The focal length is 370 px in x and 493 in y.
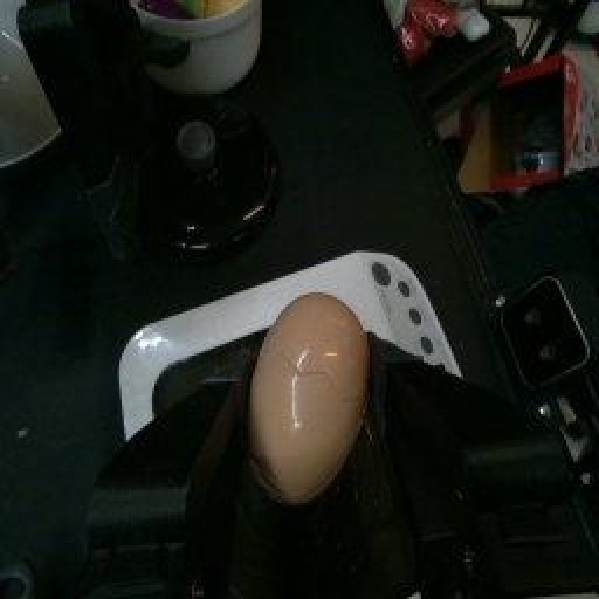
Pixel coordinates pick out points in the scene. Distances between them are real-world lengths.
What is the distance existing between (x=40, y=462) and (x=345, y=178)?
26.1cm

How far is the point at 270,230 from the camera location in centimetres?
28.5

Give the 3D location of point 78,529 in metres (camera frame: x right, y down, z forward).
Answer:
(-0.130, 0.100, 0.213)

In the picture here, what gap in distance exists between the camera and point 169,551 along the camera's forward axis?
0.07 meters

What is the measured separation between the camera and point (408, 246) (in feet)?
0.95

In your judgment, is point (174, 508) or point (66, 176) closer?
point (174, 508)

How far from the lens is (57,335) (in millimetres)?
247

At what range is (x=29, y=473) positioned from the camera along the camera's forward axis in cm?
22.0

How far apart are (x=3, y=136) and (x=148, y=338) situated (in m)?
0.18

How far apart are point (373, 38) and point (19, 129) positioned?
1.046ft

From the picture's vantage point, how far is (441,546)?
10.0 cm

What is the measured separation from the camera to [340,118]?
0.33m

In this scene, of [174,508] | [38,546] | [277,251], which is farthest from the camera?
[277,251]

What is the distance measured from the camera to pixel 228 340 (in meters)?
0.25

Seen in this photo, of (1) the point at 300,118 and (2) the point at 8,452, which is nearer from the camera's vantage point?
(2) the point at 8,452

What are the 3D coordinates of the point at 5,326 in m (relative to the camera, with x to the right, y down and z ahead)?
(-0.200, 0.012, 0.246)

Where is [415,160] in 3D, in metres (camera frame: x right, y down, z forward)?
(0.099, -0.092, 0.317)

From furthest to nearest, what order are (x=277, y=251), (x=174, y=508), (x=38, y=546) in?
(x=277, y=251)
(x=38, y=546)
(x=174, y=508)

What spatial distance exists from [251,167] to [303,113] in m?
0.08

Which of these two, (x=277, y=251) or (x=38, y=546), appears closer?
(x=38, y=546)

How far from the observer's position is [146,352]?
0.24 m

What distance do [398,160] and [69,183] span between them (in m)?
0.27

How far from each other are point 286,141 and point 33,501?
0.26m
